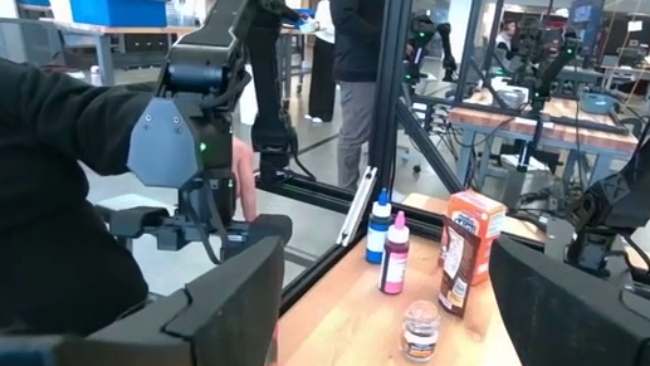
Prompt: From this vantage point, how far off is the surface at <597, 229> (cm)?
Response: 58.7

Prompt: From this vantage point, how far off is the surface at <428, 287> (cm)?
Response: 58.5

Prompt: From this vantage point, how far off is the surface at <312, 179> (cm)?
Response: 88.7

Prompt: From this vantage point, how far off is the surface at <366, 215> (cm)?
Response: 73.1

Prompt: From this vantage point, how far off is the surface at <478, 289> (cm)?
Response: 58.3

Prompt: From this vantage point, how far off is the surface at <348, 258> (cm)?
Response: 65.0

